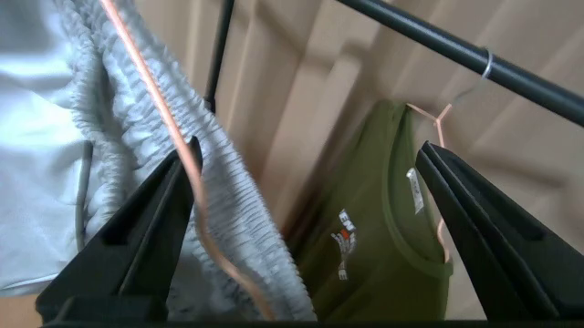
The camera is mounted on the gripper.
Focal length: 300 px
**Question:** Identify the one closer to the camera: the spot at <484, 40> or the spot at <476, 143>.
**Answer:** The spot at <484, 40>.

**Question:** Compare the spot at <227, 82> with the spot at <543, 46>: which one is closer to the camera?
**Answer:** The spot at <543, 46>.

**Question:** Guess how far the spot at <219, 31> is from the lens.
**Answer:** About 646 mm.

**Question:** How far is the spot at <508, 176> from me, looking through this camera?
**Answer:** About 516 mm.

**Question:** The spot at <543, 46> to the spot at <219, 31>, how far?
**Answer:** About 573 mm.

**Question:** Estimate the distance from the camera to the spot at <264, 23>.
**Answer:** About 628 mm.

